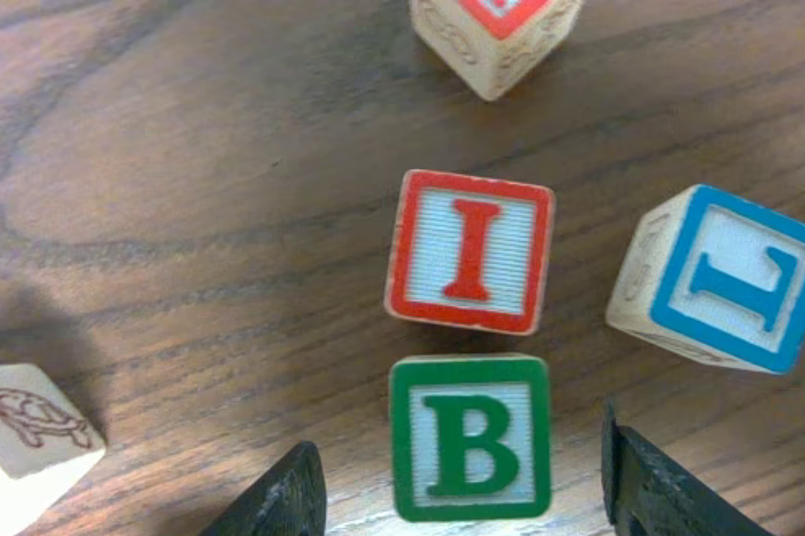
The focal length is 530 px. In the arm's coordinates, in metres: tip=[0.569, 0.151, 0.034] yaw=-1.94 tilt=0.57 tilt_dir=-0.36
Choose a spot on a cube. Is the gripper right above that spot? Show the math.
Cube: at (466, 399)
Where the gripper would land: (452, 479)
Offset right in the image ~ 0.003 m
Offset up in the image ~ 0.015 m
Image right, in the arm's axes = (cos(yaw), sin(yaw)) = (cos(-1.94), sin(-1.94)) = (-0.361, -0.933)
Image up, in the arm's axes = (-sin(yaw), cos(yaw)) = (0.933, -0.361)
Move = offset right * image right + offset up * image up = 0.003 * (-0.361, -0.933) + 0.015 * (0.933, -0.361) = (0.013, -0.008) m
Goal = tip + move = (0.569, 0.151) + (0.013, -0.008) = (0.582, 0.143) m
Distance to move = sqrt(0.013**2 + (-0.008)**2) = 0.015 m
Lined up (within 0.02 m)? 0.015 < 0.02, so yes
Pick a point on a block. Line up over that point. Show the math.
Block: at (475, 222)
Where the gripper would land: (452, 479)
Offset right in the image ~ 0.003 m
Offset up in the image ~ 0.050 m
Image right, in the arm's axes = (cos(yaw), sin(yaw)) = (cos(-1.94), sin(-1.94)) = (-0.361, -0.933)
Image up, in the arm's axes = (-sin(yaw), cos(yaw)) = (0.933, -0.361)
Move = offset right * image right + offset up * image up = 0.003 * (-0.361, -0.933) + 0.050 * (0.933, -0.361) = (0.046, -0.021) m
Goal = tip + move = (0.569, 0.151) + (0.046, -0.021) = (0.615, 0.130) m
Distance to move = sqrt(0.046**2 + (-0.021)**2) = 0.051 m
Lined up already (within 0.02 m)? 0.051 >= 0.02, so no
